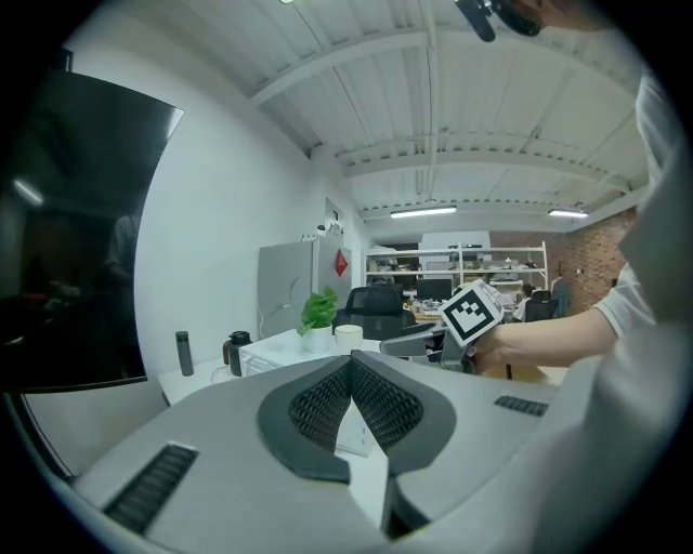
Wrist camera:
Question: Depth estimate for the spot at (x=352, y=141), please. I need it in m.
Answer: about 1.63m

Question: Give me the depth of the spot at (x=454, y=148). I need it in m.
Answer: about 1.55m

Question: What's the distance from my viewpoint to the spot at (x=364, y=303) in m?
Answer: about 0.98m

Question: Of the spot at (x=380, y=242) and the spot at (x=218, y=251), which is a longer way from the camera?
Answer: the spot at (x=380, y=242)

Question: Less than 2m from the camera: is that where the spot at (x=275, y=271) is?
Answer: yes

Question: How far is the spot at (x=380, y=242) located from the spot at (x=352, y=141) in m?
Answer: about 2.97m

